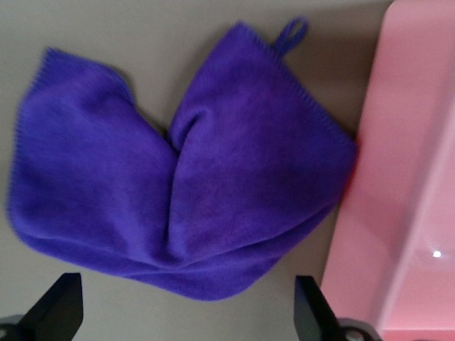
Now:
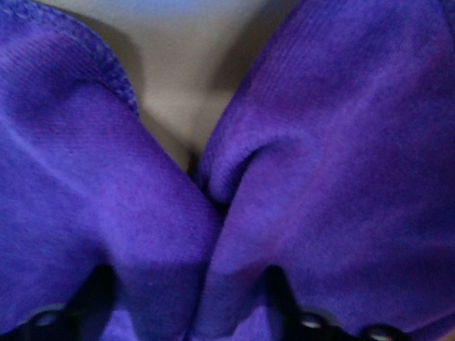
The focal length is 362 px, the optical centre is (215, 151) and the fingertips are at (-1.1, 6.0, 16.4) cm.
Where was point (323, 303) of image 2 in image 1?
[231, 201]
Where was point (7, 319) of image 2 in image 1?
[65, 225]
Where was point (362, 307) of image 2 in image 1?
[253, 204]
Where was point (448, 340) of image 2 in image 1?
[321, 232]
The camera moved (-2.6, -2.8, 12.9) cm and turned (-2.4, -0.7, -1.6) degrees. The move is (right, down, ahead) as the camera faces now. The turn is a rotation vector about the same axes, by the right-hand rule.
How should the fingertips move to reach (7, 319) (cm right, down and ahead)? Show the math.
In image 1: (65, 225)
Lens distortion: small
With the camera's turn undone = (65, 225) rotated by (2.4, 0.7, 1.6) degrees = (69, 205)
Disparity in y = 205 − 319 = -114 px
Pixels from centre = 205 − 151 = 54 px
Depth = (focal length × move down − pixels from centre × move ahead) ÷ disparity = (362 × (-2.8) − 54 × 12.9) ÷ (-114) = (-1013.6 − 696.6) ÷ (-114) = -1710.2 ÷ (-114) = 15.0 cm
Right of the camera = (x − centre x) × depth ÷ focal length = (7 − 215) × 15.0 ÷ 362 = -8.6 cm
Down from the camera = (y − centre y) × depth ÷ focal length = (319 − 151) × 15.0 ÷ 362 = 7.0 cm
Offset = (right, down, depth) − fingertips = (-8.6, 7.0, 15.0) − (-1.1, 6.0, 16.4) = (-7.5, 1.0, -1.4) cm
Between the fingers? no
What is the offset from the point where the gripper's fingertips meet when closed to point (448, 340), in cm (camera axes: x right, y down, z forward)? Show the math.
In image 1: (321, 232)
Lens distortion: small
With the camera's turn undone = (321, 232) rotated by (2.4, 0.7, 1.6) degrees = (323, 219)
Disparity in x = 323 − 448 = -125 px
Pixels from centre = 323 − 215 = 108 px
Depth = (focal length × move right − pixels from centre × move ahead) ÷ disparity = (362 × (-2.6) − 108 × 12.9) ÷ (-125) = (-941.2 − 1393.2) ÷ (-125) = -2334.4 ÷ (-125) = 18.7 cm
Right of the camera ≈ 12.2 cm
Down from the camera ≈ 10.0 cm
Offset = (right, down, depth) − fingertips = (12.2, 10.0, 18.7) − (-1.1, 6.0, 16.4) = (13.3, 4.0, 2.3) cm
Between the fingers? no
